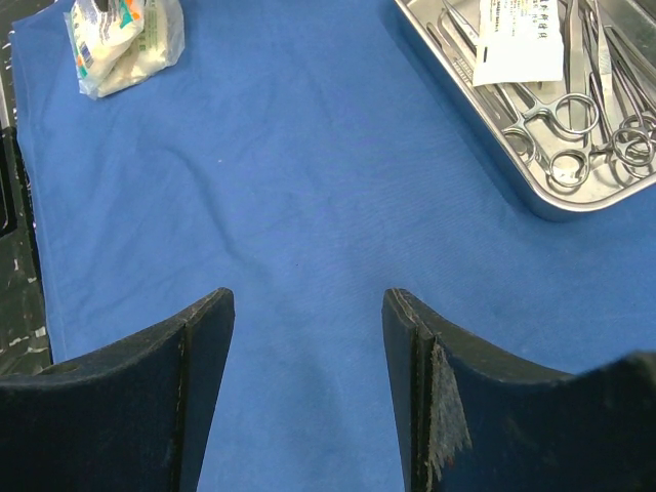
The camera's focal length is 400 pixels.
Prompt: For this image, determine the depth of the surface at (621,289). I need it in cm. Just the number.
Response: 24.3

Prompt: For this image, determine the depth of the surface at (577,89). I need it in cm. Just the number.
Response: 27.9

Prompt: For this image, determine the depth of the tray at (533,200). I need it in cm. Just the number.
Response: 24.6

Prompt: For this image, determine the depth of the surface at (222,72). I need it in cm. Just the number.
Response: 36.4

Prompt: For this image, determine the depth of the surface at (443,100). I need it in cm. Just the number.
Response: 30.4

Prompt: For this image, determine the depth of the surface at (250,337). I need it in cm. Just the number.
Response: 29.5

